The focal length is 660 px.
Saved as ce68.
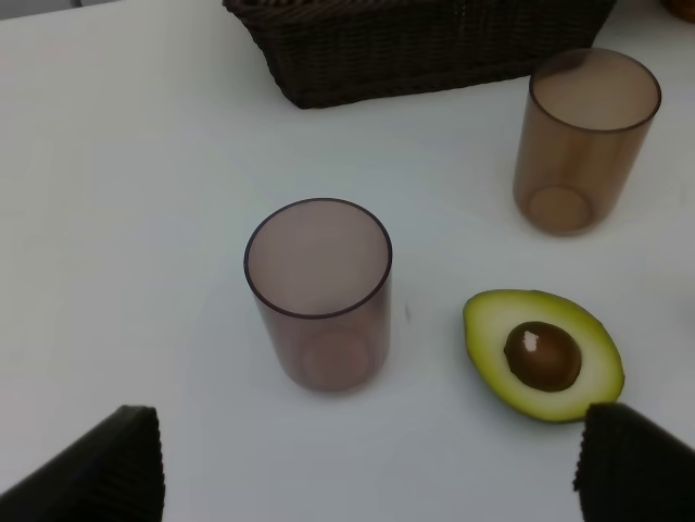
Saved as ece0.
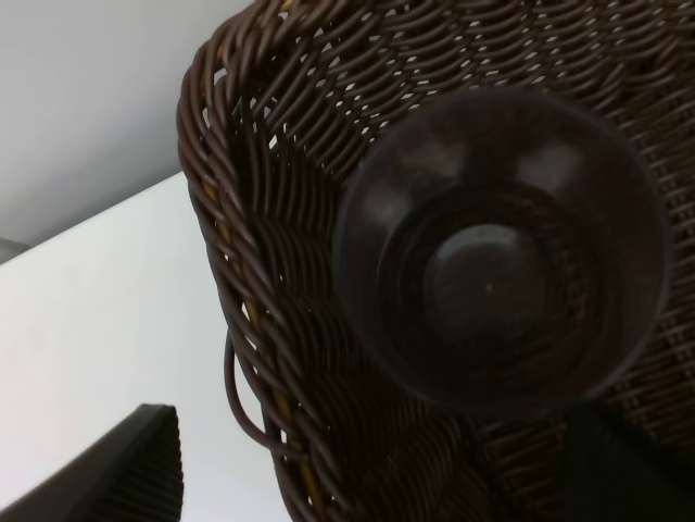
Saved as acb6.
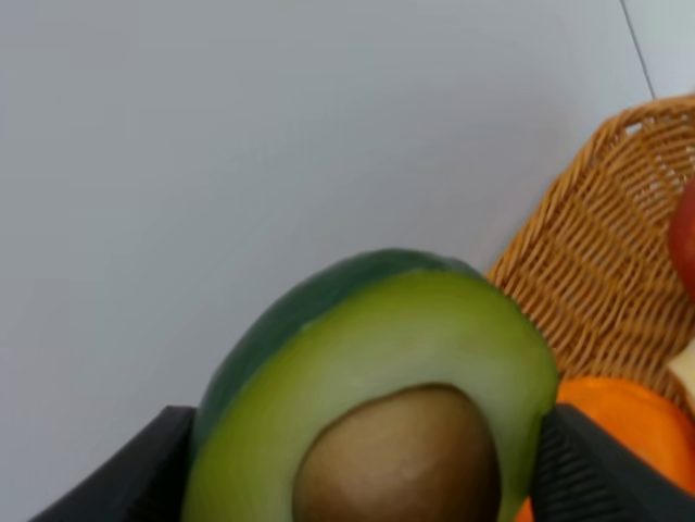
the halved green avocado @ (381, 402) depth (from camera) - 0.091 m
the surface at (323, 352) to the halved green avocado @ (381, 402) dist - 0.011 m
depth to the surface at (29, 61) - 0.227 m
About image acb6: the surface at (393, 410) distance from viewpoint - 0.090 m
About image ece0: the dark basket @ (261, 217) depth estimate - 0.183 m
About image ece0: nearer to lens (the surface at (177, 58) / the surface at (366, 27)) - the surface at (366, 27)
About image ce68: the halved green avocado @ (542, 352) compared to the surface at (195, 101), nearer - the halved green avocado @ (542, 352)
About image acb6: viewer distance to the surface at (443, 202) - 0.308 m
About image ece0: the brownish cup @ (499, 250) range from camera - 0.233 m
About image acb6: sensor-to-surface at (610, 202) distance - 0.326 m
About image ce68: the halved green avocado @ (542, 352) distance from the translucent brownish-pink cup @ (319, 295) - 0.132 m
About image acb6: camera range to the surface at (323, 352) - 0.089 m
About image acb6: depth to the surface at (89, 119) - 0.234 m
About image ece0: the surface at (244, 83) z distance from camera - 0.184 m
